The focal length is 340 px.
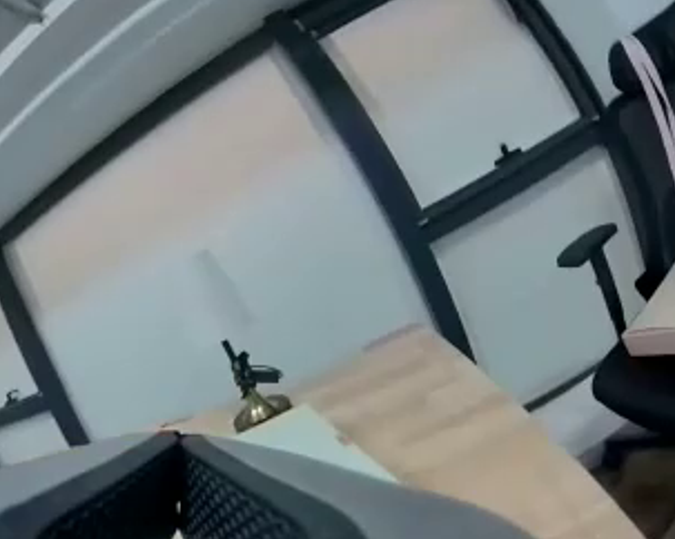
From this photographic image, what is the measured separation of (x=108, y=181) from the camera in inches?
43.01

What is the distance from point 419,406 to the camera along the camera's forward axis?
521 mm

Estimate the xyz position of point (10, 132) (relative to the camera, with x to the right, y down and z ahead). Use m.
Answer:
(-1.066, -0.509, 0.738)

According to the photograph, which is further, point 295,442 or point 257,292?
point 257,292

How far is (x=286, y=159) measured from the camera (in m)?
1.130

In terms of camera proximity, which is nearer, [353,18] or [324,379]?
[324,379]

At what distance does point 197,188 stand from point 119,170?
35.1 centimetres

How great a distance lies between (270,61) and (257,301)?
862 mm

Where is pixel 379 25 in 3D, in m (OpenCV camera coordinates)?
(0.205, -0.824, 1.090)

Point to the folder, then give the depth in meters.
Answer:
(324,444), 0.418 meters

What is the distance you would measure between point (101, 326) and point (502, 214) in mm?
1555

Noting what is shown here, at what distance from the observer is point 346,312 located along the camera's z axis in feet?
3.877

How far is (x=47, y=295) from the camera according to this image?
3.652 feet

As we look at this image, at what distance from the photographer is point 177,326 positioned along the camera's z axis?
1156mm

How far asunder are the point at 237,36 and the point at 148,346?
1.210 metres

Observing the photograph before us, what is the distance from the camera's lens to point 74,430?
1130 mm

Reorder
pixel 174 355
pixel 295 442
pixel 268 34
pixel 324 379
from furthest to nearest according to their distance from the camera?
1. pixel 174 355
2. pixel 268 34
3. pixel 324 379
4. pixel 295 442

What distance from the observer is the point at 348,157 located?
1.142 meters
